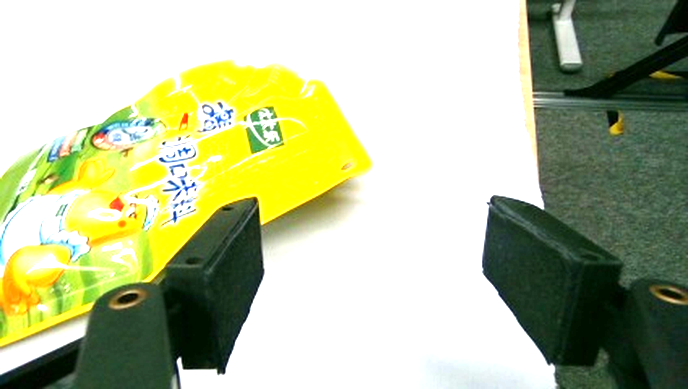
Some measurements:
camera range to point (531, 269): 78 mm.
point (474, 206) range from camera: 177 mm.
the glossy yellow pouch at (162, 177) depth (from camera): 206 mm.
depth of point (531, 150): 199 mm.
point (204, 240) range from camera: 76 mm.
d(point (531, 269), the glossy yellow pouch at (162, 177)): 197 mm.
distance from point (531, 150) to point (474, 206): 56 mm.
